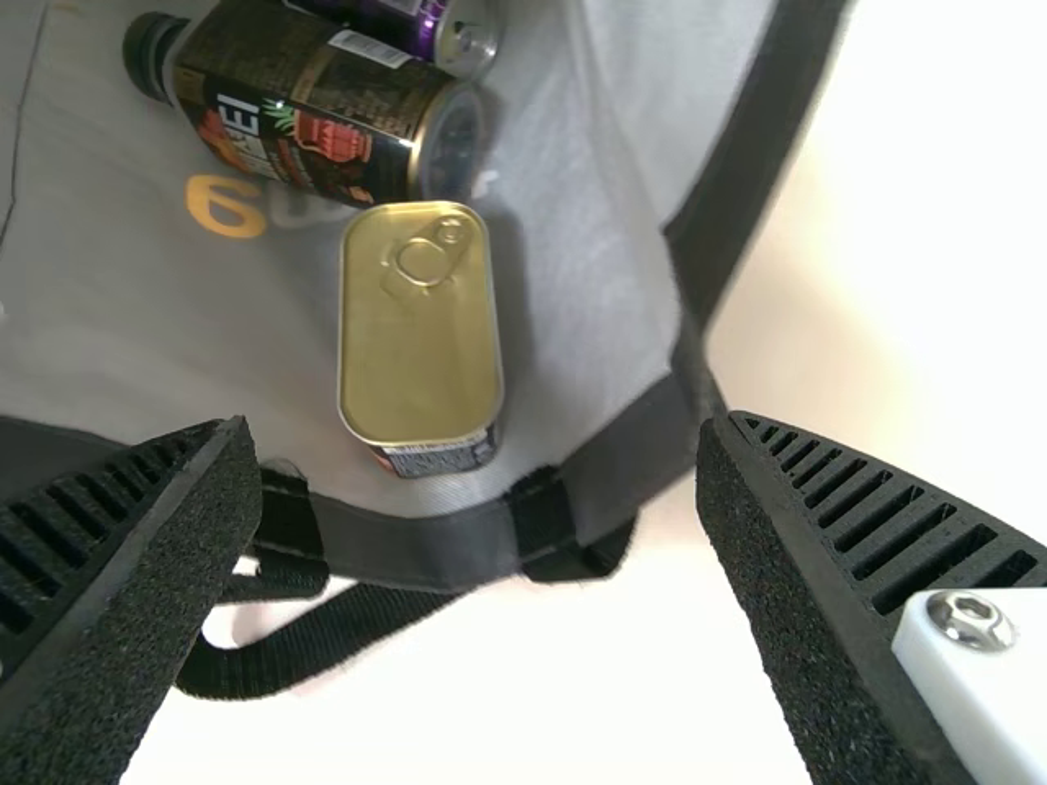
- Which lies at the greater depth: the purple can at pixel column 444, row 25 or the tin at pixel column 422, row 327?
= purple can
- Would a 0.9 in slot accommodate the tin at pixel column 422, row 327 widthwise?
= no
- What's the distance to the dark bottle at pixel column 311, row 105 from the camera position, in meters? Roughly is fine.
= 0.26
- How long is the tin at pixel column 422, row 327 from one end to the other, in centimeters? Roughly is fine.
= 11
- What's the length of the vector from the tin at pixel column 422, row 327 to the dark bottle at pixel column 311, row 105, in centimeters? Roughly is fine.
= 11
